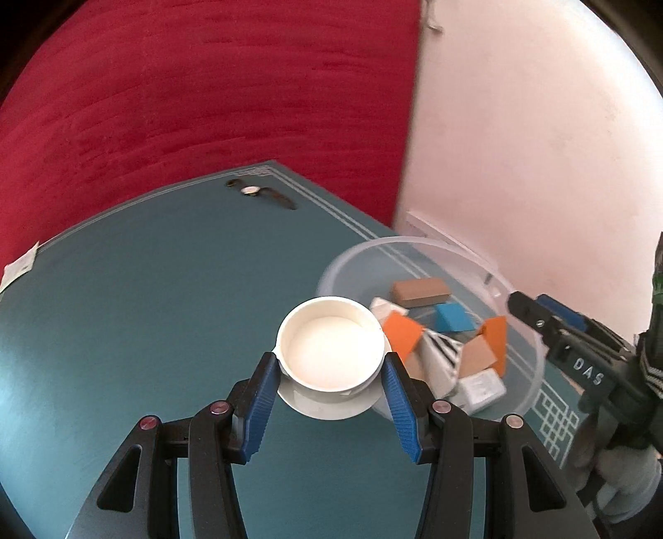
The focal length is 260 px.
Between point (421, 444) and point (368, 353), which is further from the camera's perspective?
point (368, 353)

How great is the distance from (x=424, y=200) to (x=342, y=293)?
0.780 m

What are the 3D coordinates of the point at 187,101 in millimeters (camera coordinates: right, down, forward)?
(-310, -405, 365)

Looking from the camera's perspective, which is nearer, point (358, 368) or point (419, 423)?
point (419, 423)

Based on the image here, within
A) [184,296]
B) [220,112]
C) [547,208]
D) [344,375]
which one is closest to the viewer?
[344,375]

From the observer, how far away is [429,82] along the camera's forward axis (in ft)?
1.997

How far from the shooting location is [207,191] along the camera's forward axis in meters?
0.424

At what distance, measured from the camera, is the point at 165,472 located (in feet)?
0.164

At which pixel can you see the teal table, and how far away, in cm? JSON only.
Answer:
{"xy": [145, 299], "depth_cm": 22.8}

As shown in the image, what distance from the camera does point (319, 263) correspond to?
0.298 metres

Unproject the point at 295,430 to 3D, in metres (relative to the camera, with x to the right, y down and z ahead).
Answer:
(-0.027, 0.098, 0.162)

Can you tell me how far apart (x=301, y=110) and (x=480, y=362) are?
653mm

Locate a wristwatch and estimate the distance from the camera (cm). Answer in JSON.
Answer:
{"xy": [260, 190], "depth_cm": 41.3}

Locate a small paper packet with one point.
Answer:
(19,265)

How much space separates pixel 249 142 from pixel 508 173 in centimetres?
70.3

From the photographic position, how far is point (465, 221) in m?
0.745

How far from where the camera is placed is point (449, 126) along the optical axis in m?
0.641

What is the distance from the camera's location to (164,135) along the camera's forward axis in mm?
385

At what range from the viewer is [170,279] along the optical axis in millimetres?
254

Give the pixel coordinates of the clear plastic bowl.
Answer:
(535, 357)

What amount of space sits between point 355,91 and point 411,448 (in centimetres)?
78.7
